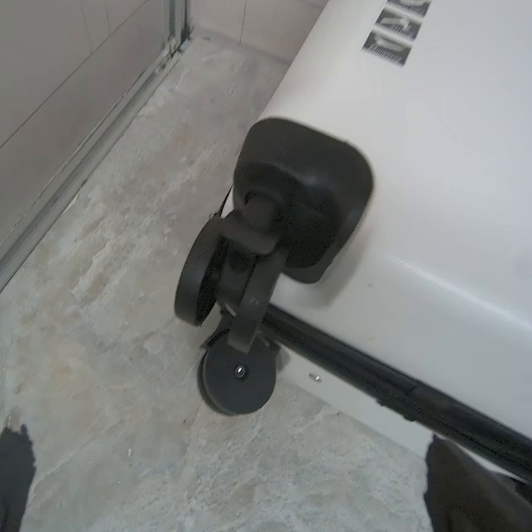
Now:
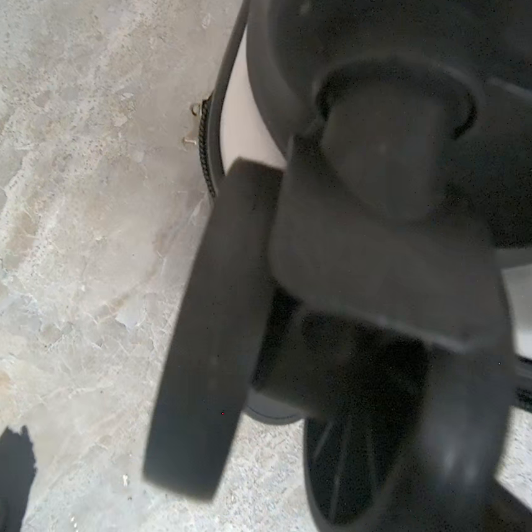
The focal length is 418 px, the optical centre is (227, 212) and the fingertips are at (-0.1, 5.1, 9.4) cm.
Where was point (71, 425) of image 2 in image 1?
[102, 408]
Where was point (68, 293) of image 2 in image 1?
[117, 325]
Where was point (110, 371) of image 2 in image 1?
[133, 378]
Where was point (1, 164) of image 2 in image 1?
[93, 243]
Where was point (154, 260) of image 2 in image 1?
[173, 314]
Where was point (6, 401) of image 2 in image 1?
[66, 384]
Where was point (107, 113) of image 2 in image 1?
[160, 225]
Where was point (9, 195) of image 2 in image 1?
[94, 261]
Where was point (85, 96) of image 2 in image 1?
[149, 214]
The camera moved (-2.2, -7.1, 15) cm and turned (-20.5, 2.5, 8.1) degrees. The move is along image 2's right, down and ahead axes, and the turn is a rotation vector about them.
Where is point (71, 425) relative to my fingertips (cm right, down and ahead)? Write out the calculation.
In image 1: (102, 408)
Lens distortion: small
Corrected for the turn = (102, 408) rotated by (20.5, -2.5, -8.1) degrees = (112, 262)
Disparity in y = 262 - 425 = -163 px
Pixels from centre = 262 - 212 = 50 px
Depth = (focal length · move down - pixels from centre · move ahead) / disparity = (418 · (-7.1) - 50 · 15) / (-163) = (-2967.8 - 750) / (-163) = -3717.8 / (-163) = 22.8 cm
Right of the camera ≈ -8.5 cm
Down from the camera ≈ 10.8 cm
From the fingertips = (right, down, depth) - fingertips = (-8.5, 10.8, 22.8) - (-0.1, 5.1, 9.4) = (-8.4, 5.7, 13.4) cm
Between the fingers? no
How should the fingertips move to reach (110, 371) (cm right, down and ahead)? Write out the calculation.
In image 1: (133, 378)
Lens distortion: small
Corrected for the turn = (133, 378) rotated by (20.5, -2.5, -8.1) degrees = (134, 233)
Disparity in y = 233 - 371 = -138 px
Pixels from centre = 233 - 212 = 21 px
Depth = (focal length · move down - pixels from centre · move ahead) / disparity = (418 · (-7.1) - 21 · 15) / (-138) = (-2967.8 - 315) / (-138) = -3282.8 / (-138) = 23.8 cm
Right of the camera ≈ -6.7 cm
Down from the camera ≈ 8.4 cm
From the fingertips = (right, down, depth) - fingertips = (-6.7, 8.4, 23.8) - (-0.1, 5.1, 9.4) = (-6.6, 3.3, 14.4) cm
Between the fingers? no
